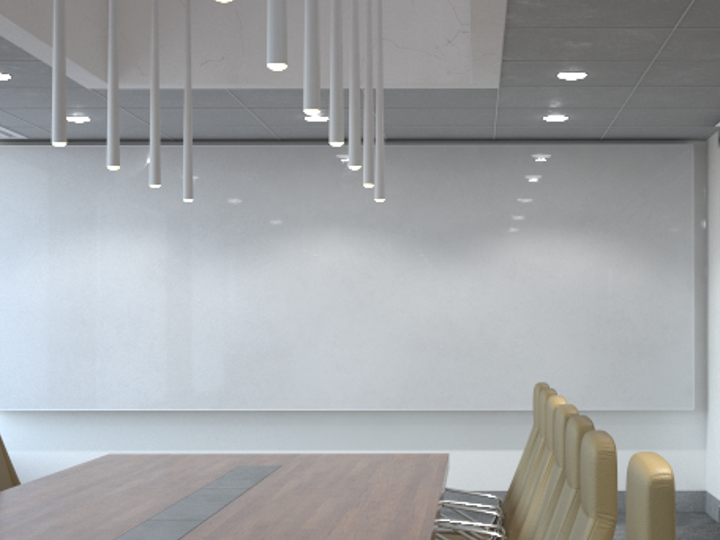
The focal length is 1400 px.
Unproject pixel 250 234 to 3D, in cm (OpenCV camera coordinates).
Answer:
(-101, -33, 1317)

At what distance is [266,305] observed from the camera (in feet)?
43.1

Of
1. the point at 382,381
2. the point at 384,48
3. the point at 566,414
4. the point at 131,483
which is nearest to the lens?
the point at 566,414

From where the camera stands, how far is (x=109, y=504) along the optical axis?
22.5ft

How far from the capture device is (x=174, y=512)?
21.5ft

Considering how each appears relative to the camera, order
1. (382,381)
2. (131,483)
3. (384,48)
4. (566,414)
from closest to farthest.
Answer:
1. (566,414)
2. (131,483)
3. (384,48)
4. (382,381)

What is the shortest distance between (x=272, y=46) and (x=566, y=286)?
8.48m

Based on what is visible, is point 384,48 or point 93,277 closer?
point 384,48

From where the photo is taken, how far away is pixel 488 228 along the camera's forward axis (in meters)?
13.0

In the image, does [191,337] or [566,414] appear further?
[191,337]

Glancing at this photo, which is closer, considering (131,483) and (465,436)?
(131,483)

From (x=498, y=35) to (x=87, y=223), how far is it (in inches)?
237

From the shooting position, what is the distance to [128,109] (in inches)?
454

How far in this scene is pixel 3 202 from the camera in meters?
13.4

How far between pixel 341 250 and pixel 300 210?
0.53 meters

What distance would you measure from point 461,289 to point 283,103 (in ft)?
9.30

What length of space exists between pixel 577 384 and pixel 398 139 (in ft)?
9.29

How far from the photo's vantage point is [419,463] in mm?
8736

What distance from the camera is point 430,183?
42.8 ft

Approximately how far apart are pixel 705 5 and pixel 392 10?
3.06 metres

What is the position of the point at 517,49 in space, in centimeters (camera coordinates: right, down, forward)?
(100, -139, 886)

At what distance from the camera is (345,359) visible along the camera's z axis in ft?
42.8

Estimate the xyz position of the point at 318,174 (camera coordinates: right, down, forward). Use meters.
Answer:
(-0.38, -0.88, 13.14)
